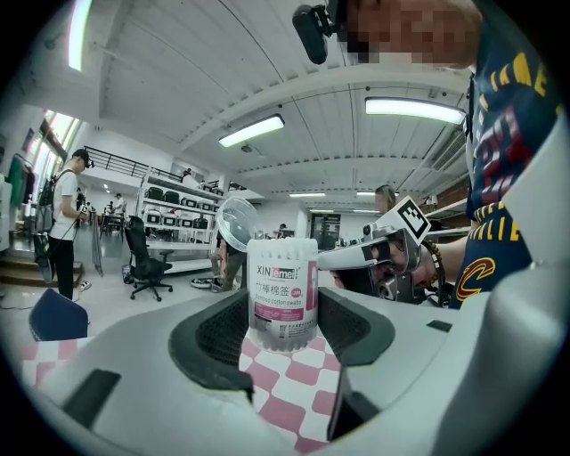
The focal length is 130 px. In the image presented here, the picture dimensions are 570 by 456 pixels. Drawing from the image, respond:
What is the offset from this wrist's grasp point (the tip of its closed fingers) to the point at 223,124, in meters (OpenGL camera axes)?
(-0.925, 1.630, -1.579)

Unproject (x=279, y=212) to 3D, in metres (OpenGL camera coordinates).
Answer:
(-0.184, 0.593, -5.778)

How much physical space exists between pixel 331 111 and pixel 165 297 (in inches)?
140.56

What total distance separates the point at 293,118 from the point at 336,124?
0.673 m

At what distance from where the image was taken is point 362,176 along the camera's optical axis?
129.60 inches

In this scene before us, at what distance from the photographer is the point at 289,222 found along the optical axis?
561.1 centimetres

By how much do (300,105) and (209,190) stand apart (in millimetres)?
2554

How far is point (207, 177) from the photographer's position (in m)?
7.571

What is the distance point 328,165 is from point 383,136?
4.525 feet

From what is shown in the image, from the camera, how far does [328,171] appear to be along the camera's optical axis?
3330 millimetres

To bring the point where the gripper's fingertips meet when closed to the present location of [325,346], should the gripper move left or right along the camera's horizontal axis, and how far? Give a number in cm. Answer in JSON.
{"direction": "right", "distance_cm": 13.2}

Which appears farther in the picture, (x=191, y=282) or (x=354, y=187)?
(x=354, y=187)

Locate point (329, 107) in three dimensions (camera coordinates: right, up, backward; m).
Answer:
(0.638, 1.633, -1.438)

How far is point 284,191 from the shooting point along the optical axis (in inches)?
210.20

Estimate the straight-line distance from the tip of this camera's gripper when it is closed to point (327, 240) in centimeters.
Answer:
598.1

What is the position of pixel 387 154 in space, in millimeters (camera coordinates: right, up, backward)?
(2109, 1450, -2131)

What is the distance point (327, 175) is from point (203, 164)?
3.321 metres

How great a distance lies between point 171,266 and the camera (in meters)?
1.670

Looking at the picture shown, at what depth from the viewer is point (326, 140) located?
7.084 feet

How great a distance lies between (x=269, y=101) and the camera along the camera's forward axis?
4.349 ft

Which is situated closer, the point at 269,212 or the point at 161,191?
the point at 161,191

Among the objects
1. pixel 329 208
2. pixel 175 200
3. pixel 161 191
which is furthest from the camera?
pixel 329 208

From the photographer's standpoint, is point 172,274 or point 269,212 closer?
point 172,274

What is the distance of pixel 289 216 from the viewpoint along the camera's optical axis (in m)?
5.586

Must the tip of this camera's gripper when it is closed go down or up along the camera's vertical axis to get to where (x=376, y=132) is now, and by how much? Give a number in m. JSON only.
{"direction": "up", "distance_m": 1.583}

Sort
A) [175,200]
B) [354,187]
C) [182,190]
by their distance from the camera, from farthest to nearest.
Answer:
1. [354,187]
2. [182,190]
3. [175,200]

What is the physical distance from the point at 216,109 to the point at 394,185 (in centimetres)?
475.6
